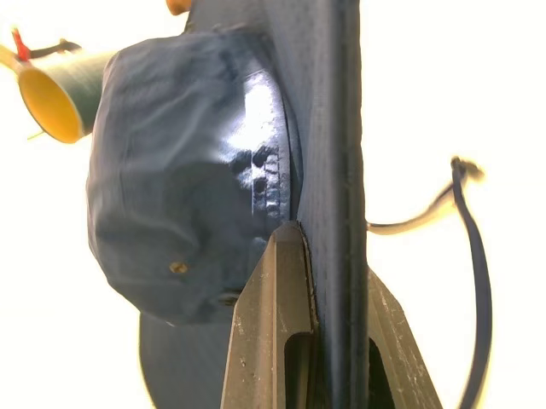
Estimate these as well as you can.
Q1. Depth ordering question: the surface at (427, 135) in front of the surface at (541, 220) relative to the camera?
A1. No

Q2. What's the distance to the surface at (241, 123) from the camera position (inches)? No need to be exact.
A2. About 5 inches

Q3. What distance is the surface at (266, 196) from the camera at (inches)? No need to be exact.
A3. About 5 inches

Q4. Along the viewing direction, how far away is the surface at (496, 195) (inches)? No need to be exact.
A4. About 8 inches

